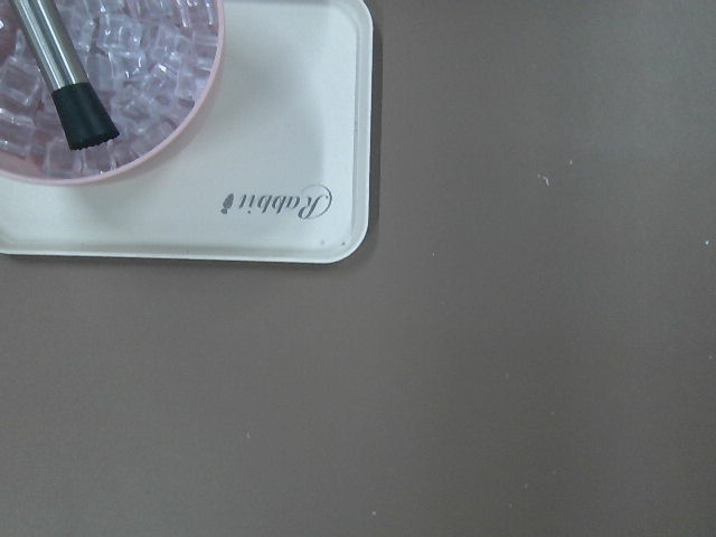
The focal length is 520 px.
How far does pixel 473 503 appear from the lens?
0.410 m

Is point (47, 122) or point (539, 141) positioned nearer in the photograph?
point (47, 122)

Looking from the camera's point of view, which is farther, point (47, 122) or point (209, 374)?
point (209, 374)

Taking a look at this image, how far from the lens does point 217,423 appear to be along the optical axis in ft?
1.330

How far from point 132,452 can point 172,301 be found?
12.0 cm

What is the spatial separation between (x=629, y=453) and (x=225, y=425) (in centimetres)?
32.2

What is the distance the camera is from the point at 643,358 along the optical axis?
422 mm

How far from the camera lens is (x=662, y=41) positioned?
43.9cm

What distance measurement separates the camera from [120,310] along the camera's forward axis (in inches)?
16.03

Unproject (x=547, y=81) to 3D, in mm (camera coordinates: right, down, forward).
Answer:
(157, -159, 433)

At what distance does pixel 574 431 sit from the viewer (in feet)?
1.366

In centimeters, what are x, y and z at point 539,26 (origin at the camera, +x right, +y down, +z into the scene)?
(15.2, -20.6, 43.6)

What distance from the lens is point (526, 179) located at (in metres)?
0.427

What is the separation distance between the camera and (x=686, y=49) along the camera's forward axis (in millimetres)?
440

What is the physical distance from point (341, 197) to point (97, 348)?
0.224 meters

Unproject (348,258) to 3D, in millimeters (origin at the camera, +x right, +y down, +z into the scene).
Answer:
(-8, -10, 417)

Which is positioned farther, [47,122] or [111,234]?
[111,234]

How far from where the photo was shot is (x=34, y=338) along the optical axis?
0.403 m

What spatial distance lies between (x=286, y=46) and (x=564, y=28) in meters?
0.232

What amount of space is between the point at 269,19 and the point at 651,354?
41.2cm

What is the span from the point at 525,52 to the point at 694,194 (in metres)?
0.184
